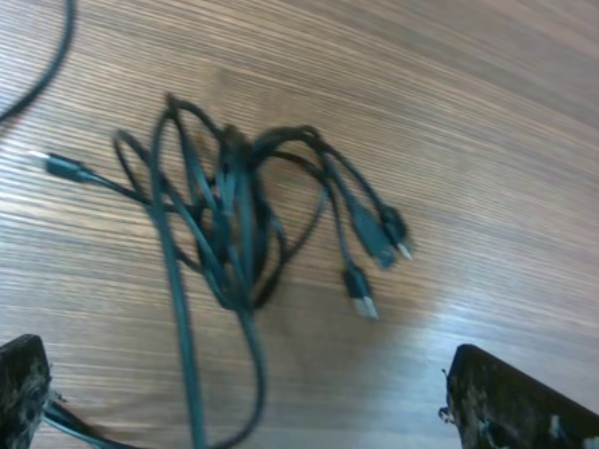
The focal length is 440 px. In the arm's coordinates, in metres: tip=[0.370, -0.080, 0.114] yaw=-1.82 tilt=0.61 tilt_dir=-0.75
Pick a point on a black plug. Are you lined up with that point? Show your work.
Black plug: at (395, 227)
Where the gripper would land if it went straight down: (169, 293)
Offset right in the image ≈ 0.131 m
Offset up in the image ≈ 0.035 m
Image right, in the arm's axes = (cos(yaw), sin(yaw)) = (cos(-1.82), sin(-1.82)) = (-0.247, -0.969)
Image up, in the arm's axes = (-sin(yaw), cos(yaw)) = (0.969, -0.247)
Move = offset right × image right + offset up × image up = 0.131 × (-0.247, -0.969) + 0.035 × (0.969, -0.247) = (0.002, -0.136) m
New position = tip + move = (0.370, -0.080) + (0.002, -0.136) = (0.372, -0.216) m
Length of the move = √(0.002² + (-0.136)²) = 0.136 m
Lined up (within 0.02 m)? 0.136 ≥ 0.02, so no
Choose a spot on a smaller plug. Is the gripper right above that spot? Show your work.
Smaller plug: at (356, 282)
Where the gripper would land if it went straight down: (169, 293)
Offset right in the image ≈ 0.105 m
Offset up in the image ≈ 0.004 m
Image right, in the arm's axes = (cos(yaw), sin(yaw)) = (cos(-1.82), sin(-1.82)) = (-0.247, -0.969)
Image up, in the arm's axes = (-sin(yaw), cos(yaw)) = (0.969, -0.247)
Move = offset right × image right + offset up × image up = 0.105 × (-0.247, -0.969) + 0.004 × (0.969, -0.247) = (-0.022, -0.103) m
New position = tip + move = (0.370, -0.080) + (-0.022, -0.103) = (0.348, -0.183) m
Length of the move = √((-0.022)² + (-0.103)²) = 0.105 m
Lined up (within 0.02 m)? 0.105 ≥ 0.02, so no
